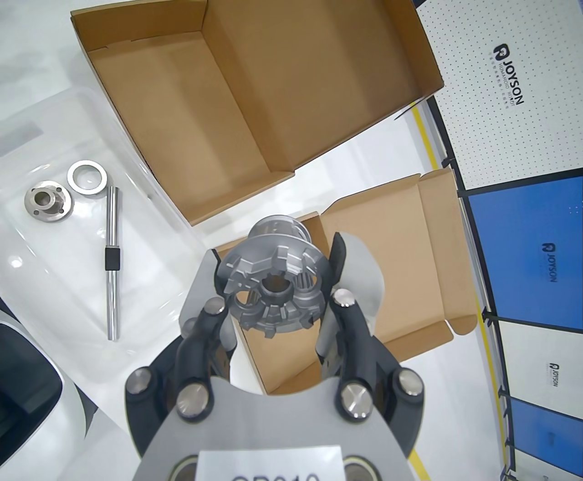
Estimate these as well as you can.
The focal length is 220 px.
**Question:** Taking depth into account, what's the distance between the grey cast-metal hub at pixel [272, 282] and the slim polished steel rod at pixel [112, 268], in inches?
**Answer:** 12.4 inches.

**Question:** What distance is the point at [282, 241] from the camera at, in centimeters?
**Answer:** 10.3 centimeters.

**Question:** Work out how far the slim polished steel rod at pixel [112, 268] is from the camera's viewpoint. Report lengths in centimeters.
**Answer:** 30.6 centimeters.

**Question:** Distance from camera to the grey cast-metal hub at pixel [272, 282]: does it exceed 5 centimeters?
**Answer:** Yes.

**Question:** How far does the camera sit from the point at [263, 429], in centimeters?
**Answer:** 5.1 centimeters.

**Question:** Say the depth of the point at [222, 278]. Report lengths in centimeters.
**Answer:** 10.5 centimeters.

